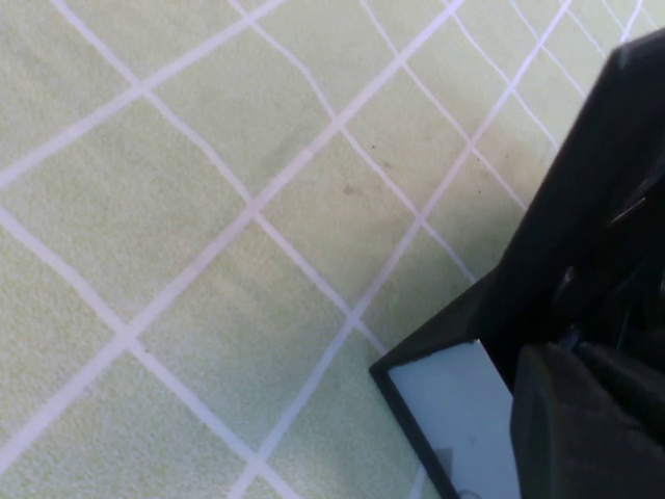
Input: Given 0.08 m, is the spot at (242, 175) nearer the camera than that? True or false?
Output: false
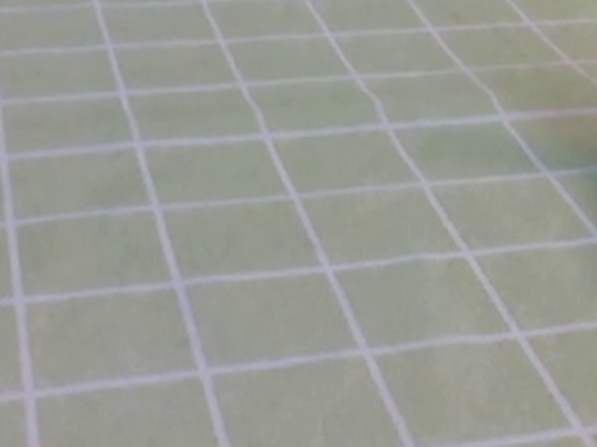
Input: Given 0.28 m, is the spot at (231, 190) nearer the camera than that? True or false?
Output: false
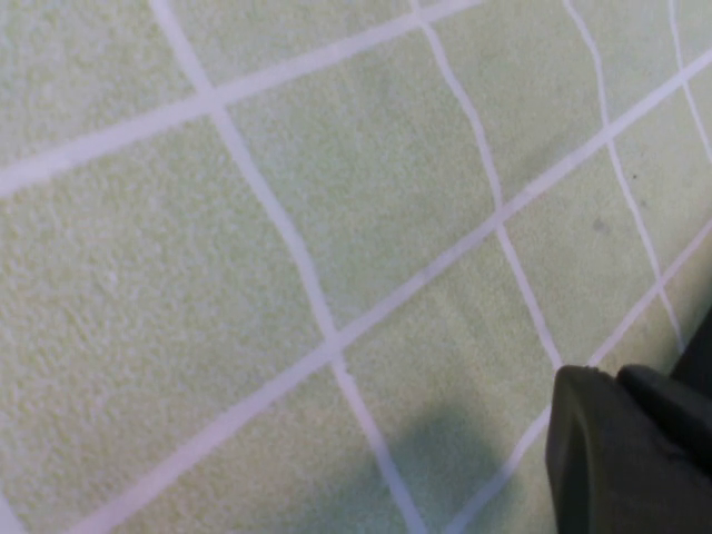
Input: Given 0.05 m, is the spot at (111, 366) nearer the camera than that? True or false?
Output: false
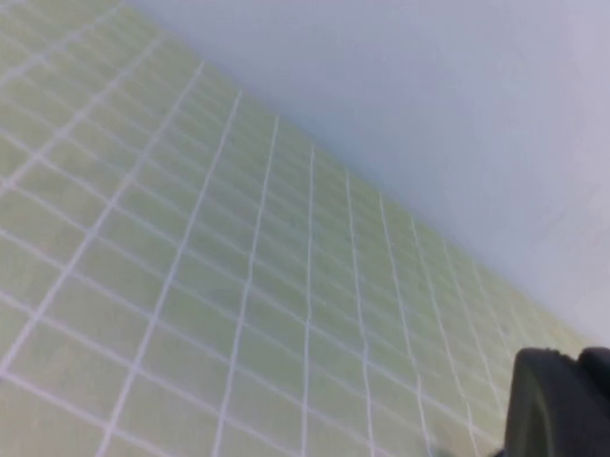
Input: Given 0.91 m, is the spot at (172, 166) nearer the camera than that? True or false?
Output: true
